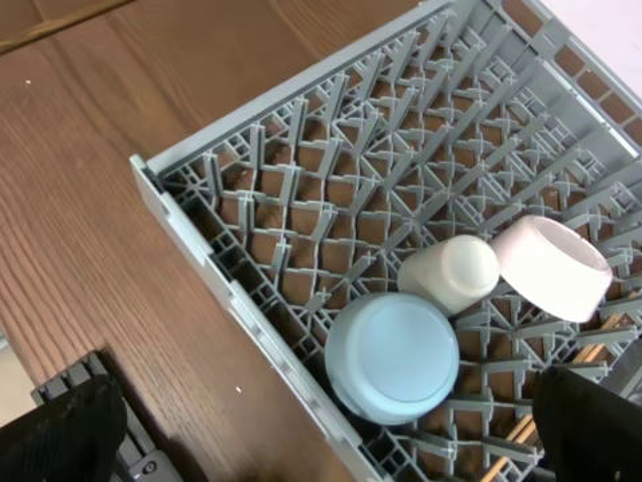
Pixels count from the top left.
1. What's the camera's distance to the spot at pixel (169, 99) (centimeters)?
I'd estimate 50.8 cm.
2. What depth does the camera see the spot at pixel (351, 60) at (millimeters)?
Roughly 525 mm.
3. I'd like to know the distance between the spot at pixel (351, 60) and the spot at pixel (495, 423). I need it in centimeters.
Approximately 43.6 cm.
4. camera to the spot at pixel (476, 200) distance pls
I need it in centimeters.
Looks like 51.1 cm.
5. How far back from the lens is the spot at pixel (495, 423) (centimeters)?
It's about 43.6 cm away.
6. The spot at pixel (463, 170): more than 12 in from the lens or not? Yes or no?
Yes.
